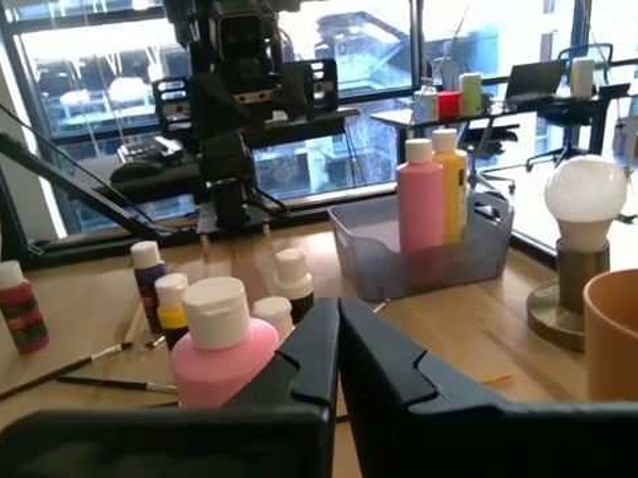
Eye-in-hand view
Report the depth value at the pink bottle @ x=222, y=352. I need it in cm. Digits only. 18
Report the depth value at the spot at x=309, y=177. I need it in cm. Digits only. 348
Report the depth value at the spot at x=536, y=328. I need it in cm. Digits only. 40
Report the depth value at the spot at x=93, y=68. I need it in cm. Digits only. 330
